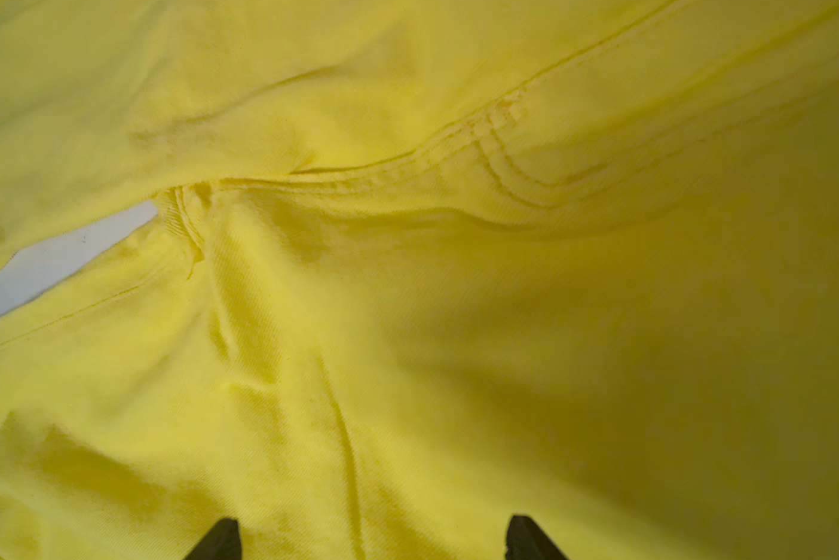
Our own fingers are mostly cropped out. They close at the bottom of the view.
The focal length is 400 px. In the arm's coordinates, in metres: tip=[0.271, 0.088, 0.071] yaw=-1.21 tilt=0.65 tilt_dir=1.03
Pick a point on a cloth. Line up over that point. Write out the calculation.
Cloth: pixel (591, 317)
Spot straight below the gripper: (429, 470)
Error right in the picture ≈ 0.051 m
Error up in the picture ≈ 0.049 m
Picture right, in the arm's axes = (cos(yaw), sin(yaw)) = (cos(-1.21), sin(-1.21)) = (0.353, -0.936)
Picture up, in the arm's axes = (-sin(yaw), cos(yaw)) = (0.936, 0.353)
Move = error right * picture right + error up * picture up = 0.051 * (0.353, -0.936) + 0.049 * (0.936, 0.353) = (0.064, -0.030) m
Target = tip + move = (0.271, 0.088) + (0.064, -0.030) = (0.335, 0.058) m
Distance to move = sqrt(0.064^2 + (-0.030)^2) = 0.071 m
Lined up already (within 0.02 m)? 0.071 >= 0.02, so no
